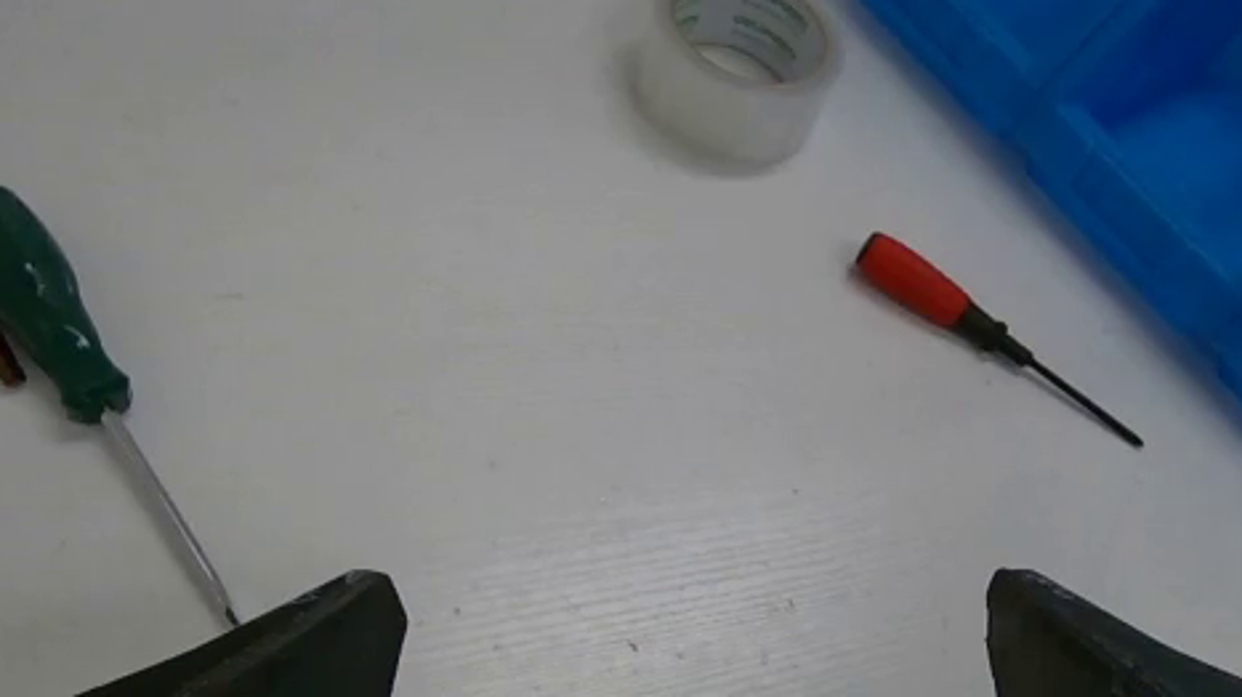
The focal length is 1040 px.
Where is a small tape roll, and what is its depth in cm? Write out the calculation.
Pixel: (738, 9)
Edge pixels: (653, 27), (823, 95)
Size in the image = sqrt((823 - 653)^2 + (95 - 27)^2) = 183 px
Real size: about 8.6 cm
Distance = focal length * real size / size in the image = 1040 * 8.6 / 183 = 48.9 cm
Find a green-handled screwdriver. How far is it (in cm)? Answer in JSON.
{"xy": [17, 264], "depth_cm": 35.8}
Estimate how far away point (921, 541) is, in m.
0.446
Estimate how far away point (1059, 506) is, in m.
0.477
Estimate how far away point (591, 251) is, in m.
0.466
